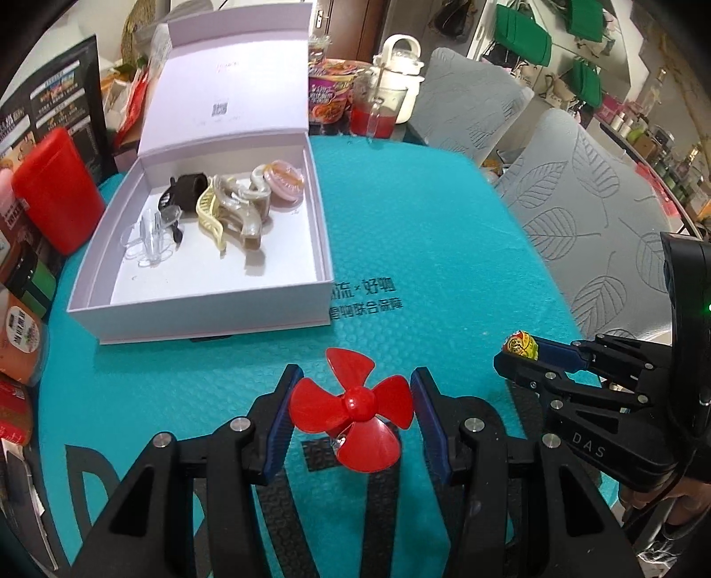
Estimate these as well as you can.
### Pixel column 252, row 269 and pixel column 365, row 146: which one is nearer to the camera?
pixel column 252, row 269

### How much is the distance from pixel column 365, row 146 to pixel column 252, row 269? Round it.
approx. 26cm

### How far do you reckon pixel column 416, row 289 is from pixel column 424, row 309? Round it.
approx. 2cm

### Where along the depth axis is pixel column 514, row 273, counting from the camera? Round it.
approx. 28cm

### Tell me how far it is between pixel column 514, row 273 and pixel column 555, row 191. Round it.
approx. 24cm

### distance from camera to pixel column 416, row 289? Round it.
approx. 25cm

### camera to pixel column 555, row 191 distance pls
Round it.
approx. 35cm

